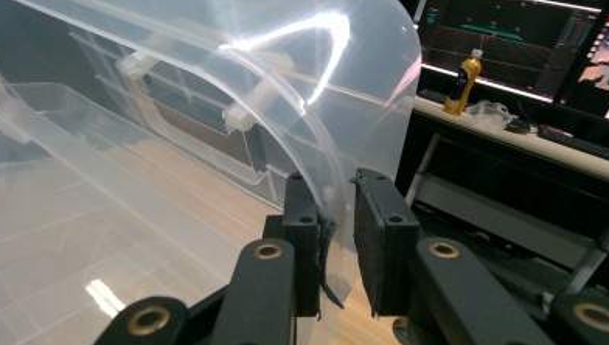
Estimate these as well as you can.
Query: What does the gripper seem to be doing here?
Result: Gripping a clear plastic lid
Query: Work out how far the yellow bottle at [463, 83] is from the camera's viewpoint. Measure in centimeters.
Result: 111.2
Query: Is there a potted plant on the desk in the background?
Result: No, there isn't
Query: What's the depth to the spot at [471, 123]? Measure in centimeters.
Result: 104.7
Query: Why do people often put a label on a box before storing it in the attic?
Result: So they can tell what's inside later without having to open it.
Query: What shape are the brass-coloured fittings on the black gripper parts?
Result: Round, like rings
Query: Could you tell me how far apart the spot at [513, 38] and the yellow bottle at [463, 83] really are? Measure in centimeters.
Result: 32.8
